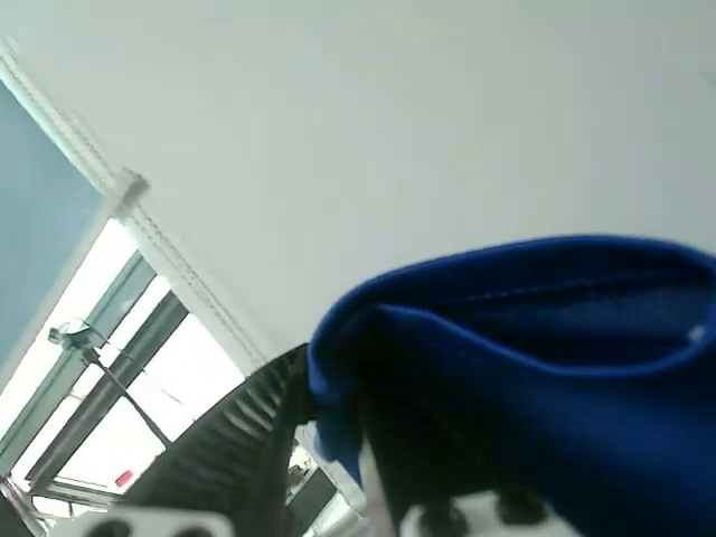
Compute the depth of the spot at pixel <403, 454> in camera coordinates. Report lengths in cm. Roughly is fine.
approximately 9 cm
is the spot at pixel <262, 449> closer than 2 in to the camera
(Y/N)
N
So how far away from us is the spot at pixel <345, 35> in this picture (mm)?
approximately 466 mm
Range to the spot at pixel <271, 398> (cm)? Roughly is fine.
approximately 11 cm
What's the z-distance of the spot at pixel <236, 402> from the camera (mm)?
approximately 109 mm
